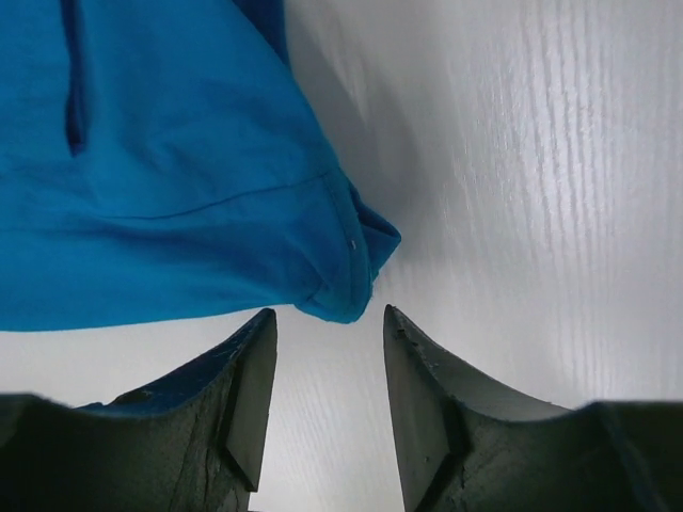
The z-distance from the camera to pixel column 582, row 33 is 12.6 centimetres.
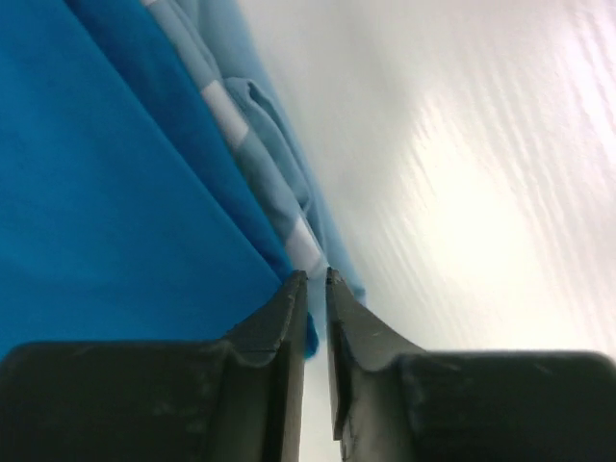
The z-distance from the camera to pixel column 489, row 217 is 16.5 centimetres.
